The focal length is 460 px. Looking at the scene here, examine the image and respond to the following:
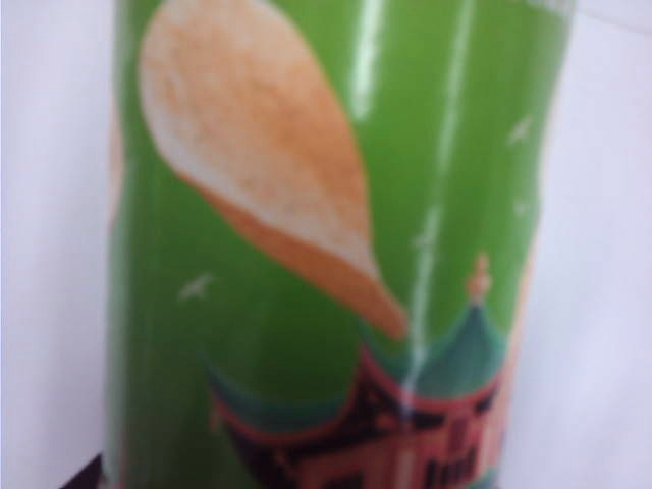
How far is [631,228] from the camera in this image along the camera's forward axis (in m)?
0.119

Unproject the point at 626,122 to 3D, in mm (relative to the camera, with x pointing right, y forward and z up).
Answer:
(72, 115, 31)

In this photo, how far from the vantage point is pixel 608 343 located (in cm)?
12.2

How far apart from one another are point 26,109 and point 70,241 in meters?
0.034

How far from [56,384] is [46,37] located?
0.288ft

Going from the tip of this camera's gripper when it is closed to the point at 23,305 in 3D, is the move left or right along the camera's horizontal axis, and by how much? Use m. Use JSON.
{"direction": "left", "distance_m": 0.071}

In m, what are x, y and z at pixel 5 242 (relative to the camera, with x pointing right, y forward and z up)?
(-0.083, 0.118, 0.001)

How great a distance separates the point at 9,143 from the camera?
11.4 cm

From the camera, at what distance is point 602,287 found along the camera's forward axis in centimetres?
12.1

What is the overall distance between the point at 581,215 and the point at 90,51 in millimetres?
128

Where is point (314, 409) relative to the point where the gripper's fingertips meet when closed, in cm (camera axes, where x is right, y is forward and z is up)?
(0.7, -5.4, 2.3)

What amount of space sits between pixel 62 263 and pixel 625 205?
0.471ft

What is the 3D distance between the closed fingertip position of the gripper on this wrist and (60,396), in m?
0.069

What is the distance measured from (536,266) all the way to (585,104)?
42 mm

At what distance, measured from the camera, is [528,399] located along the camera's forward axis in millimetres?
124

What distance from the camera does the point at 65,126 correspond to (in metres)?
0.114

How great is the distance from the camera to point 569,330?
0.400ft

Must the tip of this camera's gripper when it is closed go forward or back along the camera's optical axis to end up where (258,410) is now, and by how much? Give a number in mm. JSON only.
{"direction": "back", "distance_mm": 54}

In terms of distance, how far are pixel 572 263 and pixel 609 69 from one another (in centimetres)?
4.9

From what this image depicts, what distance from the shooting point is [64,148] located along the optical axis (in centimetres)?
11.5

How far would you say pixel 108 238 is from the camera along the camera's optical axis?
115 mm

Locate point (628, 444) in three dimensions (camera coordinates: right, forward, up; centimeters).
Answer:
(8.0, 12.6, -5.4)
